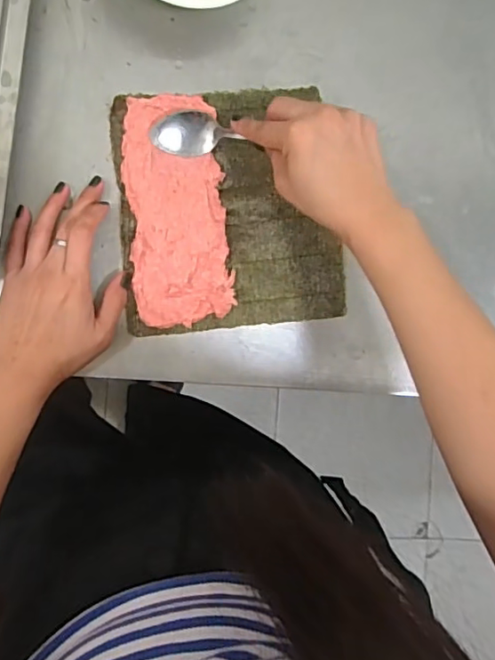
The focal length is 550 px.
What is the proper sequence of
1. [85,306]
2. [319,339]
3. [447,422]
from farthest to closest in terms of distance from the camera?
[319,339]
[85,306]
[447,422]

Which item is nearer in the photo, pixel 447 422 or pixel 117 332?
pixel 447 422

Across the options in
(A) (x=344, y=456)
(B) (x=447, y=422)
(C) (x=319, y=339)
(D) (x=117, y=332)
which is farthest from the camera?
(A) (x=344, y=456)

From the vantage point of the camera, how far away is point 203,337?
456 millimetres

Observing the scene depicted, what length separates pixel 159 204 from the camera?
434 millimetres

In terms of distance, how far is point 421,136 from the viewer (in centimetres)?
50.3

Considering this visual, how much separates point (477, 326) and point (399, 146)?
0.223 meters

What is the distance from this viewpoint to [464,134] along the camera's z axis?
0.513 m

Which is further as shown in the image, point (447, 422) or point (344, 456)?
point (344, 456)

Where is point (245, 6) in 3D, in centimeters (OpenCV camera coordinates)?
(-0.2, -28.1, 44.9)

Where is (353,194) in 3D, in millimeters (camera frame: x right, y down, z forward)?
(68, -90, 361)

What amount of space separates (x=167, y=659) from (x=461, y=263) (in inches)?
15.74

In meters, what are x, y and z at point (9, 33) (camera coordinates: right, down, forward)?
(-0.173, -0.216, 0.359)

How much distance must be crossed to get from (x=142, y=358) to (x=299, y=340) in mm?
135

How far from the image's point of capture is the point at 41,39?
40.7 cm

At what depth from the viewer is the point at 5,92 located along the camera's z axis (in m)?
0.358

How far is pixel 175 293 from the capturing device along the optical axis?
0.441 meters

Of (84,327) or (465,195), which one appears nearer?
(84,327)

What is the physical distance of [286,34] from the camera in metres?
0.463

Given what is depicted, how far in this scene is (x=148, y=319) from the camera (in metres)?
0.436

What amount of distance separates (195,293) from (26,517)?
0.245 m

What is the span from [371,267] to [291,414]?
3.218ft

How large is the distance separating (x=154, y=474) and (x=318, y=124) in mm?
345
